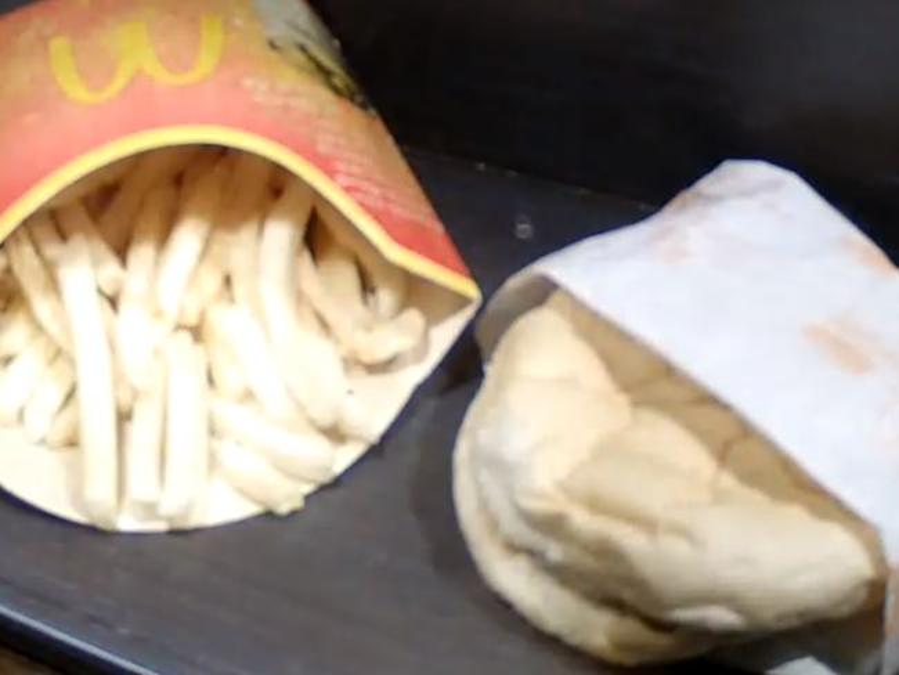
Work out how far the french fries at (93, 382) is from the camera's viewpoint. In inches, please.

Estimated at 24.5 inches.

Work out how far the surface at (541, 140) is from the camera's viewpoint. In inches, please.

Estimated at 29.4 inches.

Work out how far the surface at (581, 379) is from the camera's viewpoint. In inches, please.

Estimated at 23.5 inches.

Work out how far the surface at (418, 433) is from the camera's viewpoint. In inches, please.

Estimated at 25.9 inches.

Work out how far the surface at (708, 85) is from the camera's viewpoint. In inches, please.

Estimated at 27.9 inches.

how far is it the surface at (708, 85) to the french fries at (93, 382)
In inches, please.

Estimated: 7.6 inches.

